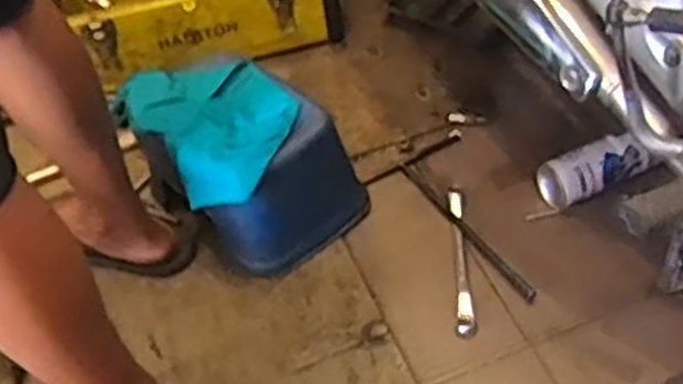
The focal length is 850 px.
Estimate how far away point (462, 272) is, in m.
1.123
